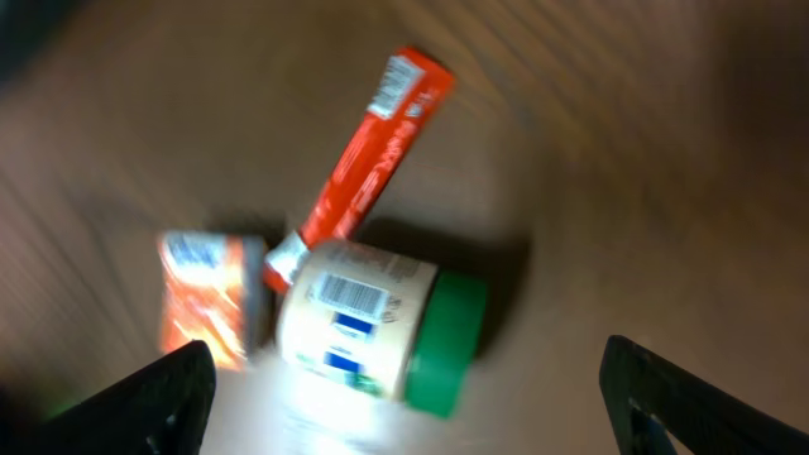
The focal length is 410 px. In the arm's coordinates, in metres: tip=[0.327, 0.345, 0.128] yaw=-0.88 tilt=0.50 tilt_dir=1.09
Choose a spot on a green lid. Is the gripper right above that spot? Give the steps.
Green lid: pixel (456, 305)
Going straight down, the gripper lands at: (438, 317)
Gap right in the image ≈ 0.007 m
Gap up in the image ≈ 0.005 m
Image right, in the arm's axes = (cos(yaw), sin(yaw)) = (cos(-0.88), sin(-0.88)) = (0.637, -0.771)
Image up, in the arm's axes = (-sin(yaw), cos(yaw)) = (0.771, 0.637)
Move = gap right × image right + gap up × image up = 0.007 × (0.637, -0.771) + 0.005 × (0.771, 0.637) = (0.008, -0.002) m
New position = tip + move = (0.327, 0.345) + (0.008, -0.002) = (0.335, 0.343) m
Distance to move = √(0.008² + (-0.002)²) = 0.008 m
Lined up (within 0.02 m)? 0.008 < 0.02, so yes
